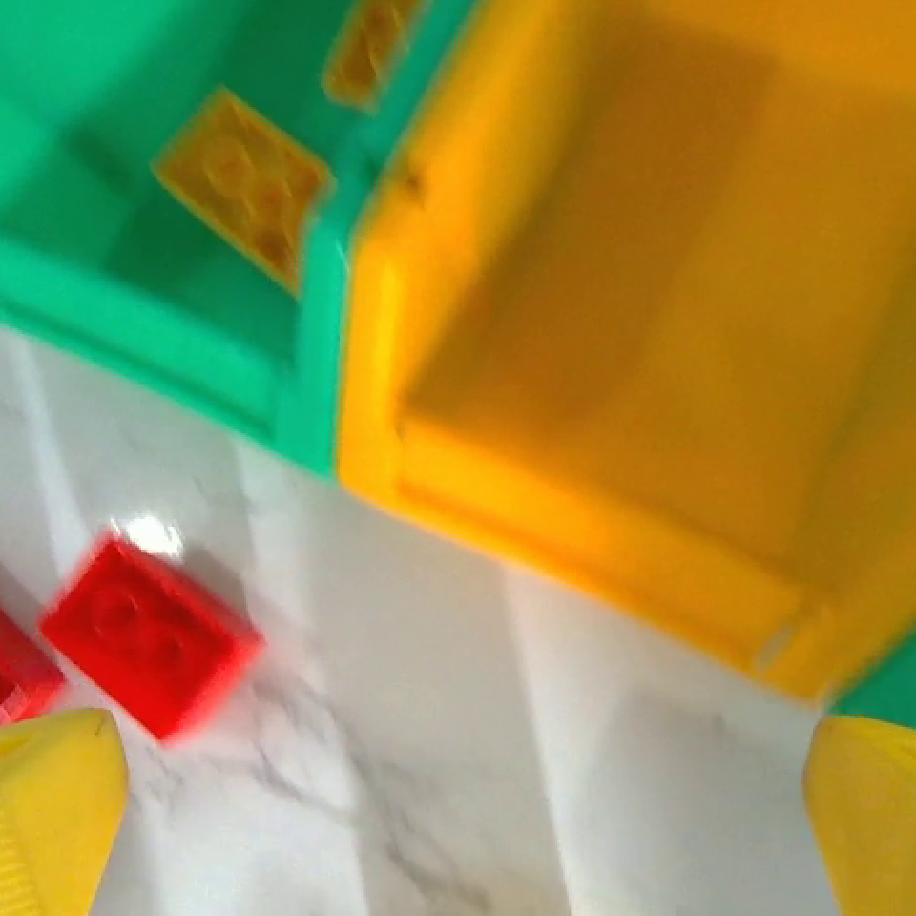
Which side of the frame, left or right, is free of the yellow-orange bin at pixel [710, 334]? Left
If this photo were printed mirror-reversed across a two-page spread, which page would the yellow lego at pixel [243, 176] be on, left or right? Right
